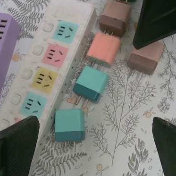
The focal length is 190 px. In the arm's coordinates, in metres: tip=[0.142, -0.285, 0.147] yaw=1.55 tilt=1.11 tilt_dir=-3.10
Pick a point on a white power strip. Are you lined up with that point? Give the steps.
White power strip: pixel (45, 68)
Spot straight below the gripper: (107, 130)
Offset right in the picture ~ -0.091 m
Offset up in the picture ~ 0.092 m
Picture right, in the arm's axes = (cos(yaw), sin(yaw)) = (cos(1.55), sin(1.55)) = (0.021, 1.000)
Picture up, in the arm's axes = (-sin(yaw), cos(yaw)) = (-1.000, 0.021)
Move = offset right * picture right + offset up * picture up = -0.091 * (0.021, 1.000) + 0.092 * (-1.000, 0.021) = (-0.094, -0.089) m
New position = tip + move = (0.142, -0.285) + (-0.094, -0.089) = (0.048, -0.374) m
Distance to move = sqrt((-0.094)**2 + (-0.089)**2) = 0.129 m
Lined up (within 0.02 m)? 0.129 >= 0.02, so no
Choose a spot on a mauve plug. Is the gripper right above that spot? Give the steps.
Mauve plug: pixel (146, 61)
Spot straight below the gripper: (107, 130)
Offset right in the picture ~ 0.060 m
Offset up in the picture ~ 0.097 m
Picture right, in the arm's axes = (cos(yaw), sin(yaw)) = (cos(1.55), sin(1.55)) = (0.021, 1.000)
Picture up, in the arm's axes = (-sin(yaw), cos(yaw)) = (-1.000, 0.021)
Move = offset right * picture right + offset up * picture up = 0.060 * (0.021, 1.000) + 0.097 * (-1.000, 0.021) = (-0.096, 0.062) m
New position = tip + move = (0.142, -0.285) + (-0.096, 0.062) = (0.046, -0.223) m
Distance to move = sqrt((-0.096)**2 + 0.062**2) = 0.114 m
Lined up (within 0.02 m)? 0.114 >= 0.02, so no
